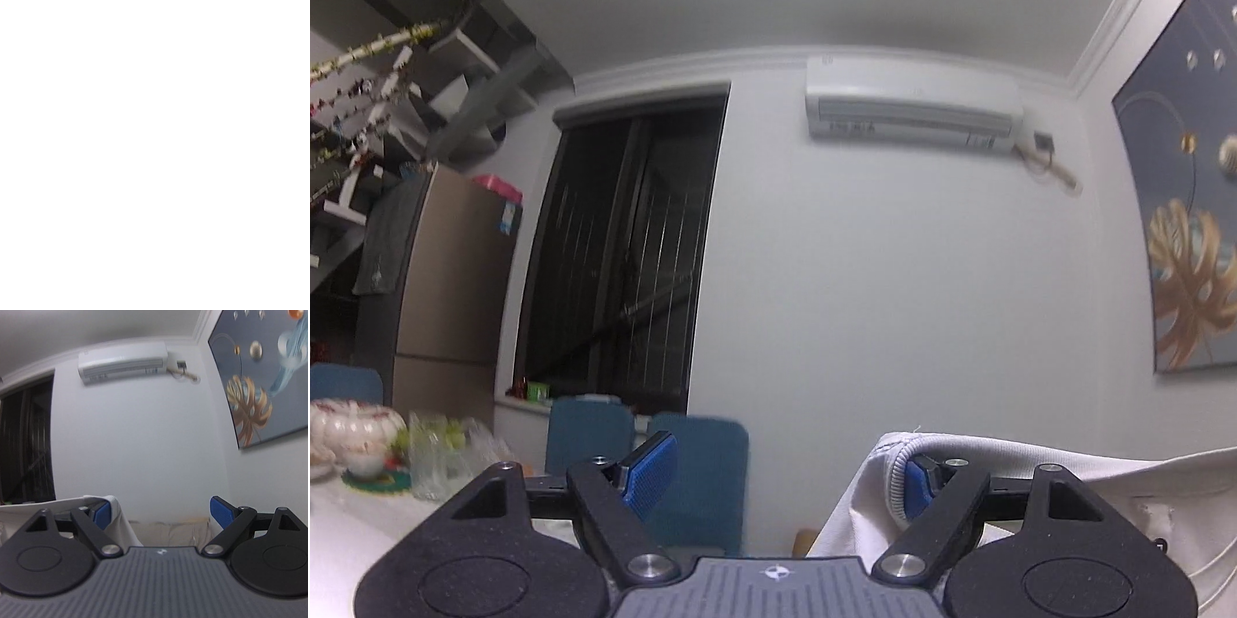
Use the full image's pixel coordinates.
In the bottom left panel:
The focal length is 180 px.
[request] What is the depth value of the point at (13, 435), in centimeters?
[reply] 149.5 centimeters
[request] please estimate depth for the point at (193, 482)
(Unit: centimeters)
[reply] 142.8 centimeters
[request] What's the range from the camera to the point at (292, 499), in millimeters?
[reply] 689 millimeters
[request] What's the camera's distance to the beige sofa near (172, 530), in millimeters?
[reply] 1235 millimeters
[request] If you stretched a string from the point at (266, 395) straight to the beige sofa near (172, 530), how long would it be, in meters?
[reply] 1.090 meters
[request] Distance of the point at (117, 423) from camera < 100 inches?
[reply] yes
